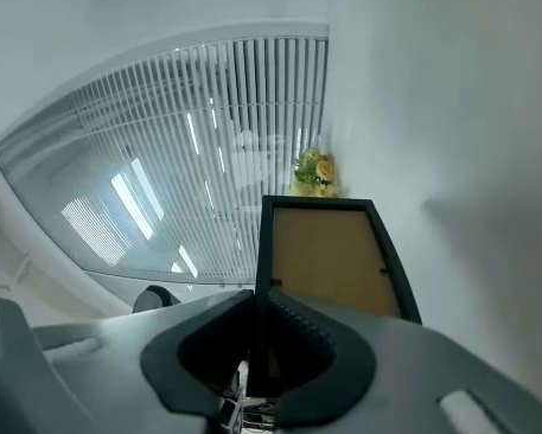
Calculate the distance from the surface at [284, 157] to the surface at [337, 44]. Approx. 33.2 cm.
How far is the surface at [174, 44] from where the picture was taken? Approx. 27.5 cm.
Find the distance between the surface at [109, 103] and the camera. Approx. 36.1 cm.
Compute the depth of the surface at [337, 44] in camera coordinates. Approx. 25.9 cm.
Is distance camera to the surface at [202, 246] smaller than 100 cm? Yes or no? Yes.
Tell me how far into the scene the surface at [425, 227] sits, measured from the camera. Approx. 15.0 cm.
